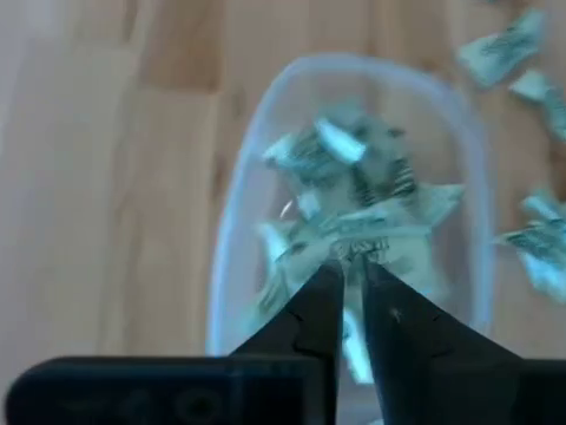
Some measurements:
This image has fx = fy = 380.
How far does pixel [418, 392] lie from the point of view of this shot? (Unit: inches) About 2.5 inches.
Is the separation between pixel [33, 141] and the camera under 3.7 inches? No.
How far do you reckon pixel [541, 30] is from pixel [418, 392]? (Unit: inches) Straight line: 10.5 inches.
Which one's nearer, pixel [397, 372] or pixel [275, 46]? Pixel [397, 372].
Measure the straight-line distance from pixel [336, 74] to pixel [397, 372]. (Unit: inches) The distance is about 6.7 inches.
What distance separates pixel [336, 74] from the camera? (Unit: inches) Maybe 8.1 inches.
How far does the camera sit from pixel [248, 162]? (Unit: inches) Roughly 7.4 inches from the viewpoint.
